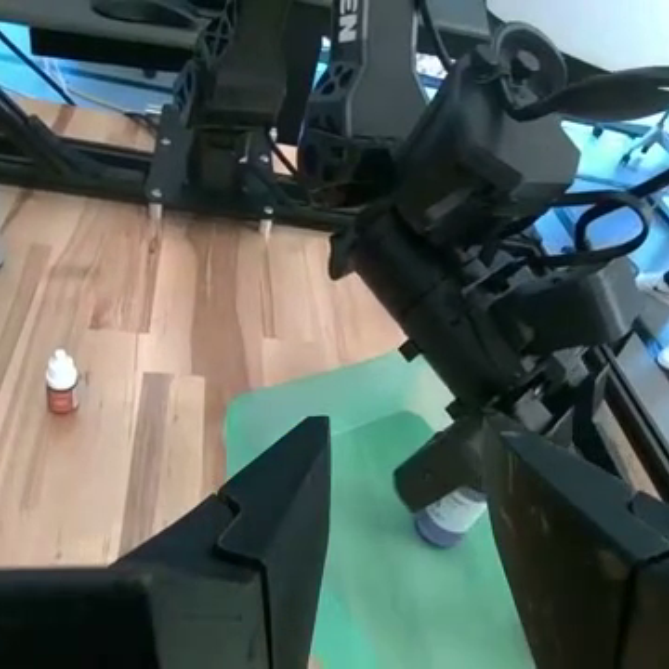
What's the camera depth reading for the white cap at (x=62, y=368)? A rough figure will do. ~15 in
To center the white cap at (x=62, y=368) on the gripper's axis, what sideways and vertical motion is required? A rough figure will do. left: 8 in, down: 4 in
